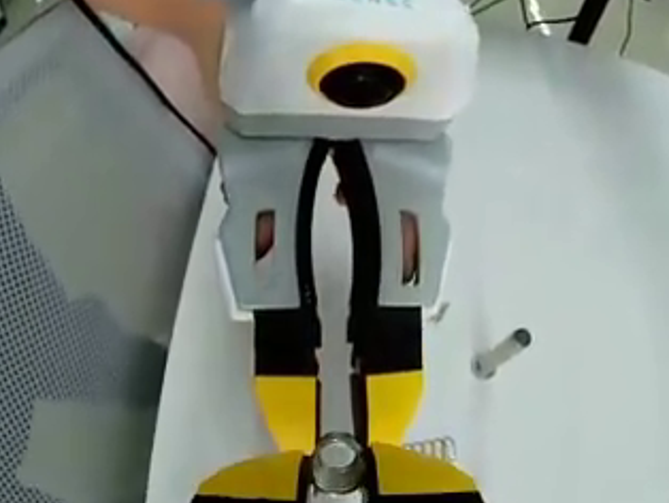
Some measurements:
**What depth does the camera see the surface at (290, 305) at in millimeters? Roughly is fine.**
145 millimetres

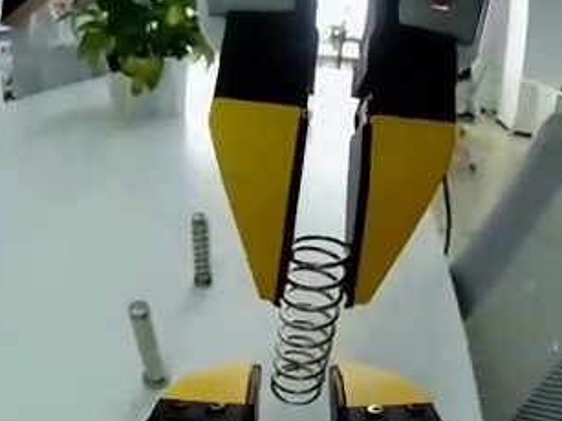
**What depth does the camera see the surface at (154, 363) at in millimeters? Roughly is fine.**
197 millimetres

